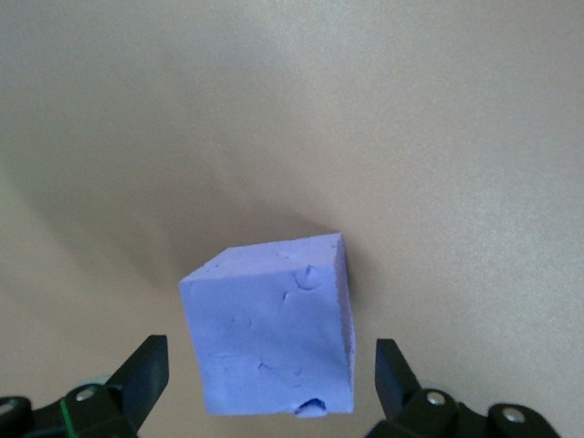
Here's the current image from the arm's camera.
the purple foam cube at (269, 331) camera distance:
134 millimeters
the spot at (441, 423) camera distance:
93 millimeters
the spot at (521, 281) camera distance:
174 millimeters
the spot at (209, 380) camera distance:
141 millimeters
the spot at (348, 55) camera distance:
169 millimeters
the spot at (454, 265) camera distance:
177 millimeters
